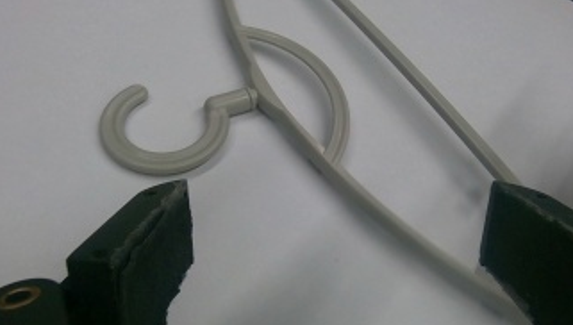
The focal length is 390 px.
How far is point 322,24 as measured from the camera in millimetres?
301

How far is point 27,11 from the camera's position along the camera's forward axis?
25.1 cm

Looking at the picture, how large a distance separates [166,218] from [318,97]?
0.18 meters

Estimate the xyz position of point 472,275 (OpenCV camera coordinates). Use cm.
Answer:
(9.6, 5.8, 19.2)

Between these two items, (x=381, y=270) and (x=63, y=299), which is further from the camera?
(x=381, y=270)

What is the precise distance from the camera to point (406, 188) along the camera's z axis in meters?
0.22

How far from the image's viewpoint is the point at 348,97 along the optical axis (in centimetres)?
25.7

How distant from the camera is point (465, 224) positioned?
21.2 cm

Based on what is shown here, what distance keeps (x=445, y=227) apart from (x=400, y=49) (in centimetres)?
15.4

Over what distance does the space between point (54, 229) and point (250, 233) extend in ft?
0.28

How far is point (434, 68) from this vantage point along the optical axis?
293 millimetres

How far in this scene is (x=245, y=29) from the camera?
0.879 ft

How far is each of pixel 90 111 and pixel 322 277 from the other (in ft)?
0.49

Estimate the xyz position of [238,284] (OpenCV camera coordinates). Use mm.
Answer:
(-21, 54, 170)

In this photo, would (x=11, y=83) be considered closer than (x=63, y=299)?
No

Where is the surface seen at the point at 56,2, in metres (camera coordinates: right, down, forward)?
(-0.148, -0.103, 0.260)

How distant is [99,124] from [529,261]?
0.20 meters

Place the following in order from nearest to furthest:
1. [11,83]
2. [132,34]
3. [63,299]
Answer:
[63,299], [11,83], [132,34]

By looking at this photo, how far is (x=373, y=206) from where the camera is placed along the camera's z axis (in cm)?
20.6

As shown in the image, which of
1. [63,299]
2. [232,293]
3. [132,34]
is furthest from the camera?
[132,34]

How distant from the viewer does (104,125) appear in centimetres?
20.7

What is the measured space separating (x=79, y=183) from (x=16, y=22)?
0.419 ft

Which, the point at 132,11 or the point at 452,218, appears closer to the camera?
the point at 452,218
